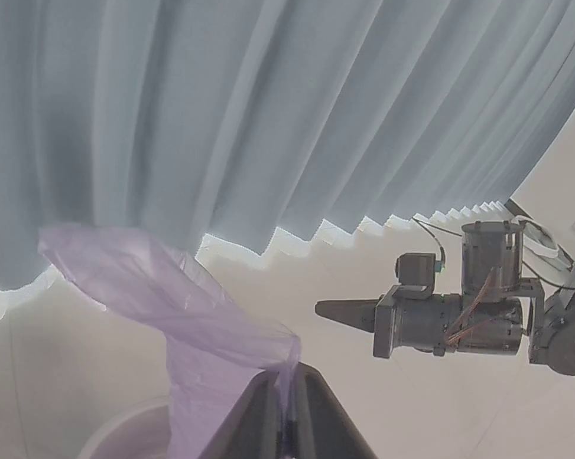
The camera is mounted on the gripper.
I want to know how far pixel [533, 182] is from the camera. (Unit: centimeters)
roughly 189.1 centimeters
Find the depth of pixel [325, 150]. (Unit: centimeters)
roughly 70.2 centimeters
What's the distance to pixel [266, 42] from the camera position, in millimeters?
roughly 459 millimeters
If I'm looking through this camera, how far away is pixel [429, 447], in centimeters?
roughly 56.9 centimeters
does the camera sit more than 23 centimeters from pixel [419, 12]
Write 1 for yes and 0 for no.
1
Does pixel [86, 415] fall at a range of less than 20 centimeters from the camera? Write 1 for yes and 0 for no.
0
